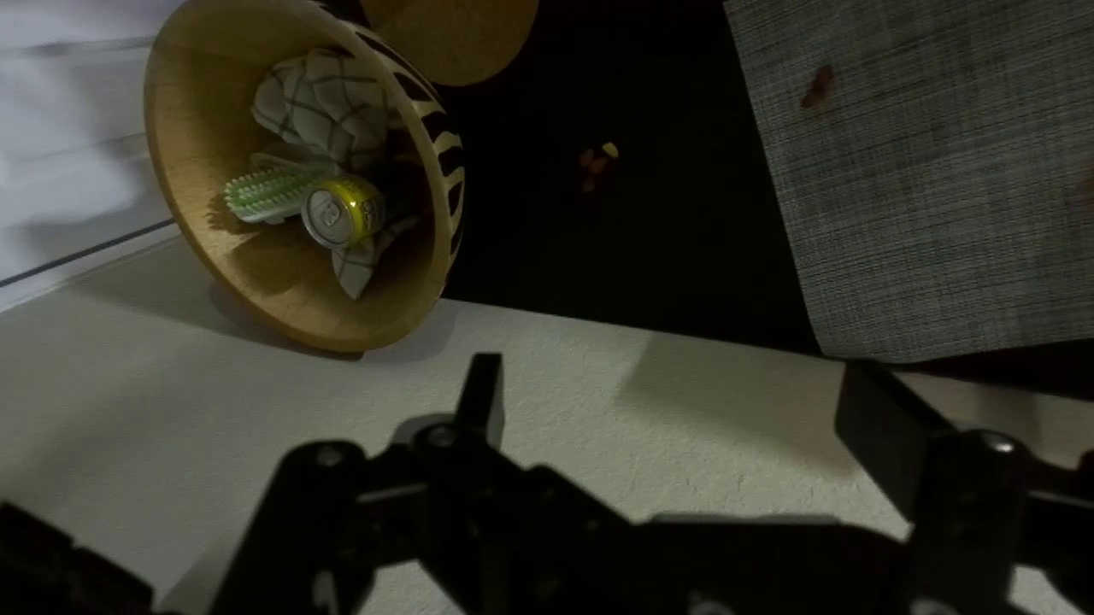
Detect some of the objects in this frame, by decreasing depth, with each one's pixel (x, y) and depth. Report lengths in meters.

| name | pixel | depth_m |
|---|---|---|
| checkered cloth | [354, 266] | 0.598 |
| green brush | [273, 196] | 0.574 |
| checkered cloth | [325, 102] | 0.539 |
| wooden bowl | [206, 65] | 0.526 |
| gray woven placemat | [931, 162] | 0.473 |

